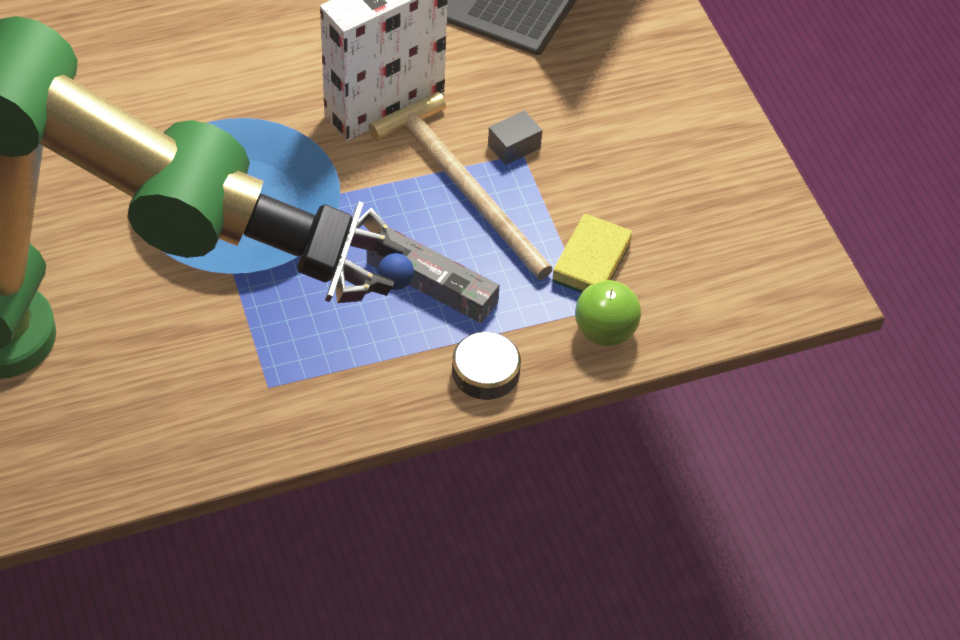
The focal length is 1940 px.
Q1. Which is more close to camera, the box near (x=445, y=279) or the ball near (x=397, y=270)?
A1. Of the box near (x=445, y=279) and the ball near (x=397, y=270), the shallower in depth is the ball.

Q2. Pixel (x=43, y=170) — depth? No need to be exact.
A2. From the lens, pixel (x=43, y=170) is about 261 centimeters away.

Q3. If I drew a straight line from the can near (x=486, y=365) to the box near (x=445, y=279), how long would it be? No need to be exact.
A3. A straight line from the can near (x=486, y=365) to the box near (x=445, y=279) would be 14 centimeters long.

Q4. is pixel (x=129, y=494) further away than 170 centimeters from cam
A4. yes

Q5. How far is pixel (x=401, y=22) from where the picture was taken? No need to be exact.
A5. The depth of pixel (x=401, y=22) is 255 centimeters.

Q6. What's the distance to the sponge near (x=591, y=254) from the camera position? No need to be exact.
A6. The sponge near (x=591, y=254) lies at roughly 252 centimeters from the camera.

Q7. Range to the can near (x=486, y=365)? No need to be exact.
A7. The distance between the lens and the can near (x=486, y=365) is 240 centimeters.

